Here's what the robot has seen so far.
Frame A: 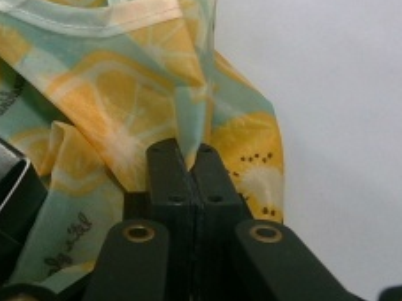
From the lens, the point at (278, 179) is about 109 millimetres away.
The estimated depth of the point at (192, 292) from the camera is 79 millimetres.
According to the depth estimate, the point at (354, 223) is 137 millimetres from the camera.
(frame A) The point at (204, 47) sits 104 millimetres from the camera.
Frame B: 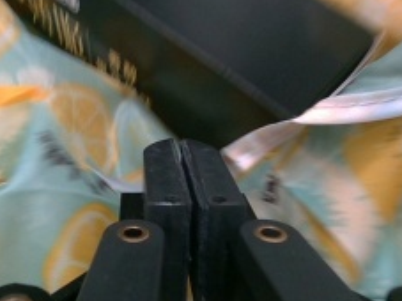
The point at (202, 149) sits 103 millimetres from the camera.
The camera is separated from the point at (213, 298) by 79 millimetres.
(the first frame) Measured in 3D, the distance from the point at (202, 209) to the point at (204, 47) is 47 millimetres.
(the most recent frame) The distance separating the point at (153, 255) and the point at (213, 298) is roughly 23 millimetres.
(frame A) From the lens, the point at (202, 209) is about 78 millimetres away.
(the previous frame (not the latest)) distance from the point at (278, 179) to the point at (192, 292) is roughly 43 millimetres
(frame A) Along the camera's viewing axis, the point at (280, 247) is 69 millimetres out.
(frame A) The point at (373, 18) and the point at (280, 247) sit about 139 millimetres from each other.
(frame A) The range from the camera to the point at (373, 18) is 172 millimetres.
